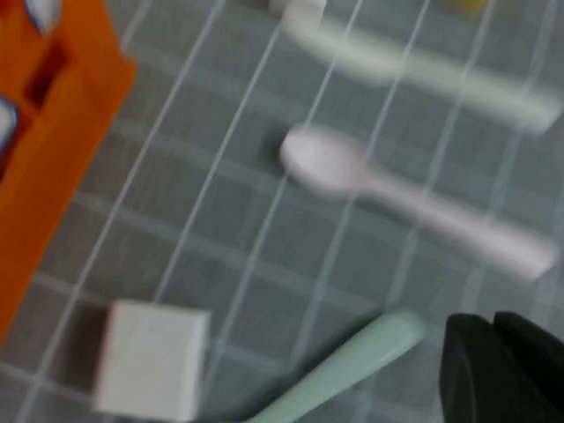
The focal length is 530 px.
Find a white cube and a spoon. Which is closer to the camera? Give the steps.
White cube: pixel (153, 347), depth: about 26.0 cm
Spoon: pixel (323, 160), depth: about 32.6 cm
Depths: 26.0 < 32.6
Answer: white cube
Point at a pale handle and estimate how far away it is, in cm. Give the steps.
Position in the image: (397, 332)
Edges: (326, 359), (345, 388)
Span in the image = sqrt((345 - 326)^2 + (388 - 359)^2) = 35 px
Actual span: about 1.8 cm
Depth = focal length * actual span / span in the image = 530 * 1.8 / 35 = 27.3 cm
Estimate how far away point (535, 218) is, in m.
0.329
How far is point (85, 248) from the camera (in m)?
0.299
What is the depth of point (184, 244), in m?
0.305
